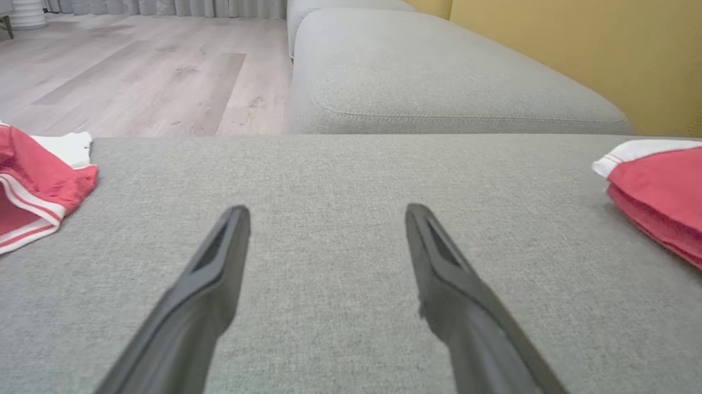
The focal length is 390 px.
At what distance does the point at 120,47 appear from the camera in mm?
2142

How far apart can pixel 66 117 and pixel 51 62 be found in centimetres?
85.0

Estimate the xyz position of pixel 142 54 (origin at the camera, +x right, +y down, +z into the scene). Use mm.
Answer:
(-1143, -786, 2047)

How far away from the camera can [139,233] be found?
0.238 m

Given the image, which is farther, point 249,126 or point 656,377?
point 249,126

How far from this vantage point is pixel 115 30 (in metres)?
2.553

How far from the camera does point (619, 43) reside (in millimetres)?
766

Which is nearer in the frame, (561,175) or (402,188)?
(402,188)

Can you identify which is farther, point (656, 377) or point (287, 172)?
point (287, 172)

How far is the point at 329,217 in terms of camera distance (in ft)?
0.861

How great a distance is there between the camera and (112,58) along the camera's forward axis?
76.97 inches

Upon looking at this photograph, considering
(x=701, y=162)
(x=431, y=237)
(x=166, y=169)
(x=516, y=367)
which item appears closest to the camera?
(x=516, y=367)

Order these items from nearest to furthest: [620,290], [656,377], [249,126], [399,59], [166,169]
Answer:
[656,377] < [620,290] < [166,169] < [399,59] < [249,126]

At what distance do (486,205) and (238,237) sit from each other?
0.759 ft

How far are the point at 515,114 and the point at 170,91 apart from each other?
142.9 centimetres

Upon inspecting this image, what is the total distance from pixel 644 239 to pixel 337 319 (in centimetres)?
21.6

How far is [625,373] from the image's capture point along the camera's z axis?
0.184 metres

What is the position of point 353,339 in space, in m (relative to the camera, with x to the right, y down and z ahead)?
(0.001, 0.067, 0.186)

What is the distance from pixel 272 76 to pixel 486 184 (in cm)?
170.3

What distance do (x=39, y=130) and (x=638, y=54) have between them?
63.33 inches

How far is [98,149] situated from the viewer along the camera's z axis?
357mm

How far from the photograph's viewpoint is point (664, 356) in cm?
19.3

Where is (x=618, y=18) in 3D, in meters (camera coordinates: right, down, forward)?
(0.520, -0.348, 0.771)
